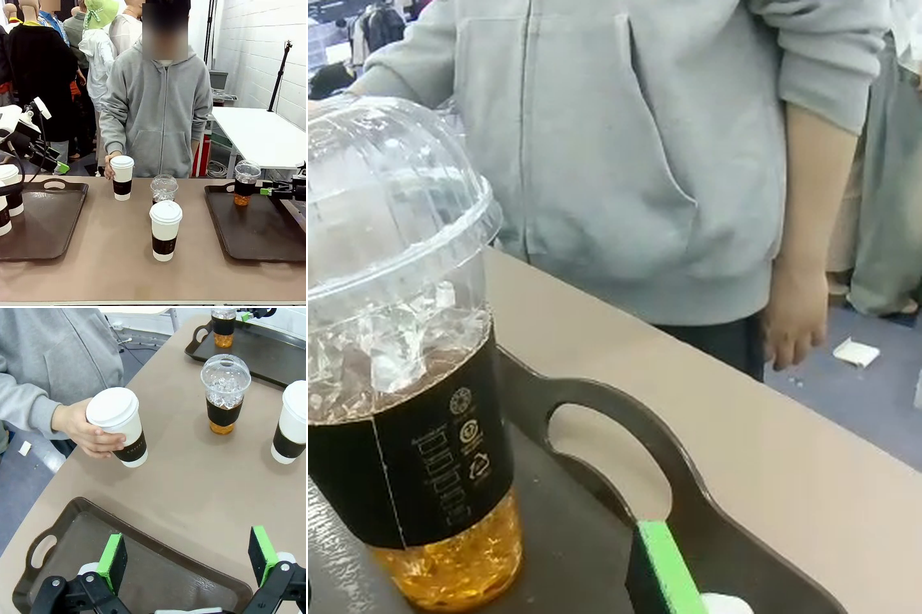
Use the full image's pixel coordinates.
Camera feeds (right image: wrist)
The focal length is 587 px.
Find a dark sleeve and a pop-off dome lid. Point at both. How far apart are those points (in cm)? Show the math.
Dark sleeve: pixel (417, 459), depth ≈ 15.9 cm
Pop-off dome lid: pixel (336, 199), depth ≈ 12.4 cm
Gap in the image plane ≈ 6.5 cm
Depth gap = 15.9 - 12.4 = 3.5 cm
Total distance = √(gap in the image plane² + depth gap²) = √(6.5² + 3.5²) = 7.4 cm
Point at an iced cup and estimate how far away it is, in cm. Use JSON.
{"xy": [391, 362], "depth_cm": 14.2}
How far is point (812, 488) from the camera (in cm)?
24.0
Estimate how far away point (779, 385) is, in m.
1.625
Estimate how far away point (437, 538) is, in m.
0.180
